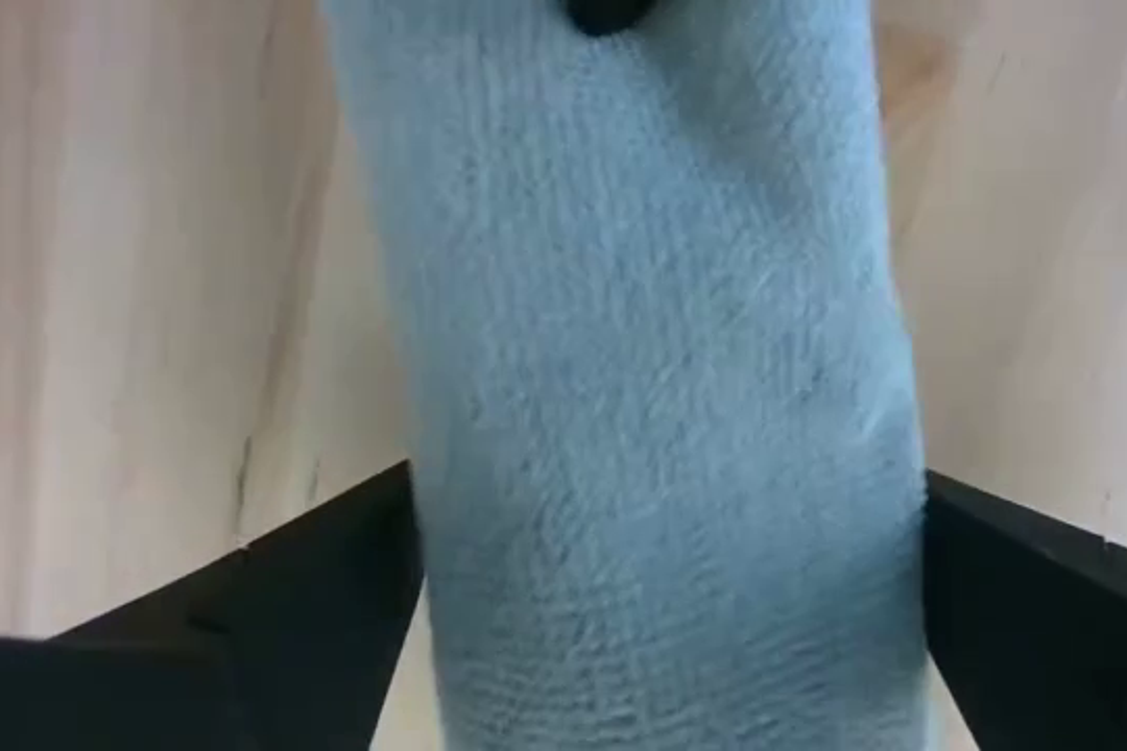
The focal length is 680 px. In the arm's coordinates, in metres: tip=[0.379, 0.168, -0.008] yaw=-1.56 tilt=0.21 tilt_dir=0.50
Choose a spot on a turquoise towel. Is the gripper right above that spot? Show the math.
Turquoise towel: pixel (627, 180)
Going straight down, the gripper lands at: (676, 493)
Error right in the picture ≈ -0.006 m
Error up in the picture ≈ 0.047 m
Picture right, in the arm's axes = (cos(yaw), sin(yaw)) = (cos(-1.56), sin(-1.56)) = (0.011, -1.000)
Picture up, in the arm's axes = (-sin(yaw), cos(yaw)) = (1.000, 0.011)
Move = error right * picture right + error up * picture up = -0.006 * (0.011, -1.000) + 0.047 * (1.000, 0.011) = (0.047, 0.007) m
New position = tip + move = (0.379, 0.168) + (0.047, 0.007) = (0.426, 0.175) m
Distance to move = sqrt(0.047^2 + 0.007^2) = 0.048 m
Lined up (within 0.02 m)? 0.048 >= 0.02, so no
